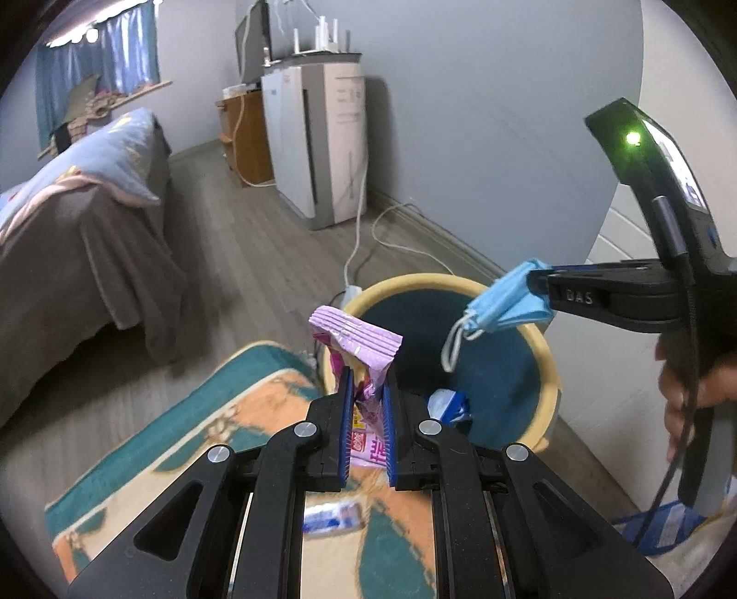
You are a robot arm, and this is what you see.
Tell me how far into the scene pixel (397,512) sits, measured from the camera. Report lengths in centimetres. 19.8
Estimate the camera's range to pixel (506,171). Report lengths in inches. 21.4
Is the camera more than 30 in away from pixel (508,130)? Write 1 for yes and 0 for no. 0
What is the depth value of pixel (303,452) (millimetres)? 67
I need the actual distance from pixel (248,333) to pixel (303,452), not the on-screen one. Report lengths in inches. 25.1
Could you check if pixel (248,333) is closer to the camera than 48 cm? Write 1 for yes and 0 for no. 0
